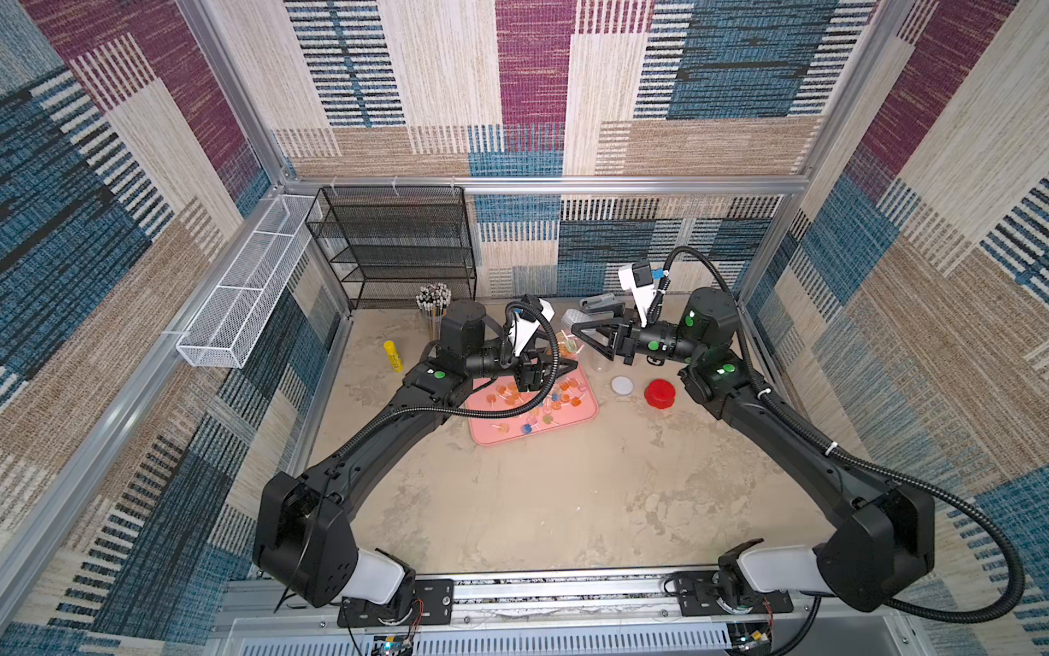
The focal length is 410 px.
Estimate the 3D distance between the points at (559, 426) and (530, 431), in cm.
6.7
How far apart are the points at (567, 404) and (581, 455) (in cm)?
13.0
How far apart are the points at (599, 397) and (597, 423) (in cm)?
7.5
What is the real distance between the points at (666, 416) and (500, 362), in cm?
52.7
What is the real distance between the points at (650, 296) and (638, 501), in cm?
47.6
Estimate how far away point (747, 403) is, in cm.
53.3
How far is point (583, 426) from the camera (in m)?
0.975
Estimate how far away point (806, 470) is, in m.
0.474
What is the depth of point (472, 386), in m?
0.611
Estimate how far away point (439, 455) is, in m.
0.936
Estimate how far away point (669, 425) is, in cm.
97.6
